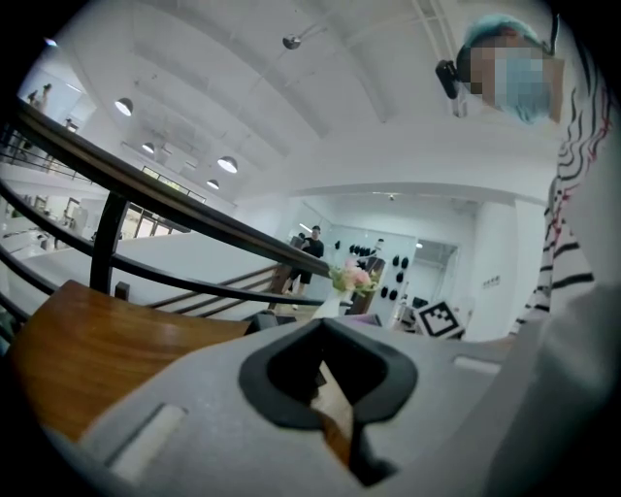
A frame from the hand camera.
[request] What's the distance from my viewpoint to the surface at 341,187? (Unit: centimetres) Reply in plain English.
[reply] Looks like 235 cm.
[request] In three-dimensional space, how far apart are the surface at 312,191 and the surface at 440,153? (Unit: centimetres) Reply in plain English.
[reply] Roughly 225 cm.
[request] Am I right that the surface at 382,215 is closer to the camera than the white ceiling near 290,117, or not? Yes or no?
[reply] No
[request] Depth of the surface at 440,153 from the viewer? (Unit: centimetres) Reply in plain English.
[reply] The camera is 145 cm from the surface at 440,153.
